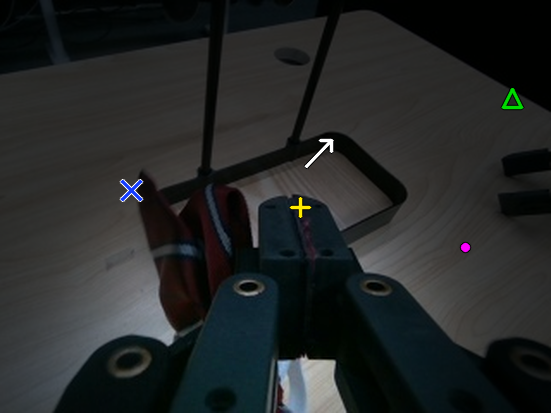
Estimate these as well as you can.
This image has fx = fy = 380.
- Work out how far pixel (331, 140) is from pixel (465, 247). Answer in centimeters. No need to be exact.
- 15 cm
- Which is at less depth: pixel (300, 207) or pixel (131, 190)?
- Pixel (300, 207)
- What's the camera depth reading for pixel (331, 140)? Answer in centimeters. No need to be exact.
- 37 cm
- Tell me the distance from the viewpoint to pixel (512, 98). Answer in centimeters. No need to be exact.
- 53 cm
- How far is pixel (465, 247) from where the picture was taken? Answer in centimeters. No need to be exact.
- 33 cm
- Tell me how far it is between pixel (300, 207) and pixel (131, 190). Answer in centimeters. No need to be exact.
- 23 cm
